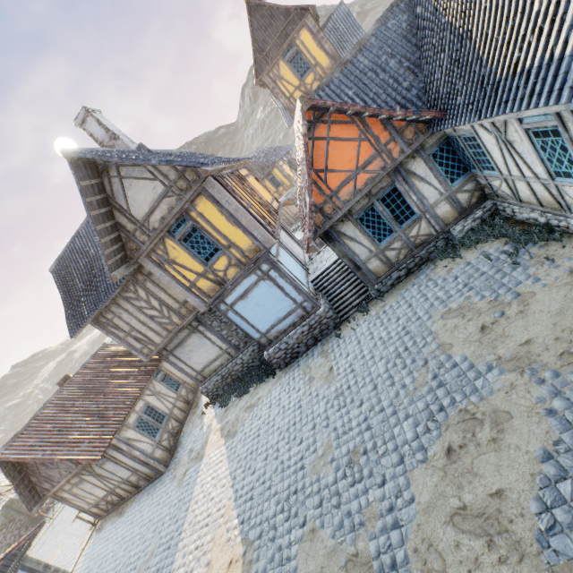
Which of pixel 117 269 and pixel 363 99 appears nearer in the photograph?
pixel 363 99

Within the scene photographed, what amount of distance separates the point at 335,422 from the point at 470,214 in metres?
7.62

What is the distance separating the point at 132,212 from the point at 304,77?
570 inches

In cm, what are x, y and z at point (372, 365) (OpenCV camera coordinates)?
(248, 230, 832)

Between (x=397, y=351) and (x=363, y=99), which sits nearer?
(x=397, y=351)

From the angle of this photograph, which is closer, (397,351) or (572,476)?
(572,476)

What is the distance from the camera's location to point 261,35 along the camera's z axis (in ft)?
55.3

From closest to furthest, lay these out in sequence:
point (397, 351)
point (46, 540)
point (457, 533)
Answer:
1. point (457, 533)
2. point (397, 351)
3. point (46, 540)

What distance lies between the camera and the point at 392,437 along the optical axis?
635 centimetres

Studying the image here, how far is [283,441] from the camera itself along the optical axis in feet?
29.1

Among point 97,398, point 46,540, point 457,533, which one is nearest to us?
point 457,533

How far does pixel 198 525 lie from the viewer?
914 centimetres

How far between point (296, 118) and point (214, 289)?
6794mm

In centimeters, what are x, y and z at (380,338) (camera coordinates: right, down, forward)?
(291, 161, 883)

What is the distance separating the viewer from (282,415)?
32.2ft

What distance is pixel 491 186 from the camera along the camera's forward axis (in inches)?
328

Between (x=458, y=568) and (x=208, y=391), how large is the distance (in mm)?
12393

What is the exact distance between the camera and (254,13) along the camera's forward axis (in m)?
16.4

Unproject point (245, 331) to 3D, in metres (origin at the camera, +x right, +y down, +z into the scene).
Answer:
(-1.63, 1.81, 11.48)

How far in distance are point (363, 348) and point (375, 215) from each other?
170 inches

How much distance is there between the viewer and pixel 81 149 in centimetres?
838

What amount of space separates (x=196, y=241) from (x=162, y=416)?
10379 mm

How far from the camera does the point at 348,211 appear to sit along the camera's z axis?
924 cm
